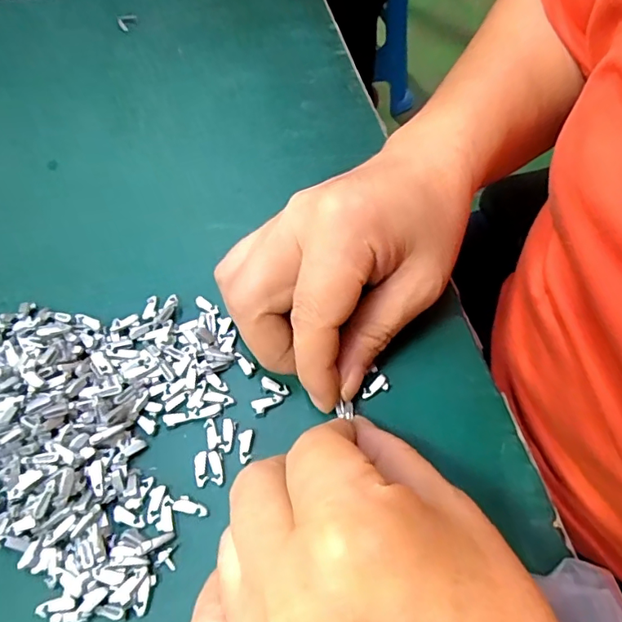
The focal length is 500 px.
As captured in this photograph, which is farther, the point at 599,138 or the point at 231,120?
the point at 231,120

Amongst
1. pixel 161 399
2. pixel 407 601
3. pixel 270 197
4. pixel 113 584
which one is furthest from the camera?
pixel 270 197

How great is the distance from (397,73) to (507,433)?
4.118 ft

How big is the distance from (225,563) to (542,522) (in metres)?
0.115

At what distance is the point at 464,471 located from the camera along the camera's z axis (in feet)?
0.651

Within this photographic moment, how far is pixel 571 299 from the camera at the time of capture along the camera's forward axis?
0.212 m

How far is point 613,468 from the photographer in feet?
0.672

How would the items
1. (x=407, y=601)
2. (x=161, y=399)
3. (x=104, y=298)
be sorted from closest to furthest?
(x=407, y=601), (x=161, y=399), (x=104, y=298)

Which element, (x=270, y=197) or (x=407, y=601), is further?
(x=270, y=197)

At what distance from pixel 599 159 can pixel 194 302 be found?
185mm

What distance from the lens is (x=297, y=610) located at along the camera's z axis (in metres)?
0.124

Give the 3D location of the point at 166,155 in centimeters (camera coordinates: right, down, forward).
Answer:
(-8.4, -9.4, 29.5)

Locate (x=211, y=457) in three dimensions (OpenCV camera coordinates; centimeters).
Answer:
(-3.7, 5.5, 20.5)

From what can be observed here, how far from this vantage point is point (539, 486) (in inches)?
7.62

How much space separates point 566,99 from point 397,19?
1.035m

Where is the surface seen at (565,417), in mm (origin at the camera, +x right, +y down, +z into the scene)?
(121, 49, 232)

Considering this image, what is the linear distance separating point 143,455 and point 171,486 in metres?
0.017

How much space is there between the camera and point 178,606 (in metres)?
0.184

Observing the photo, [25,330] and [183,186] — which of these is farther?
[183,186]

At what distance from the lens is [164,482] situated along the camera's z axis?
0.202m

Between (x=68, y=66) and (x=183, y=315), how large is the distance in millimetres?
224

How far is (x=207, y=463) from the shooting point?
20.4cm

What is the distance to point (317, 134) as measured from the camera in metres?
0.290
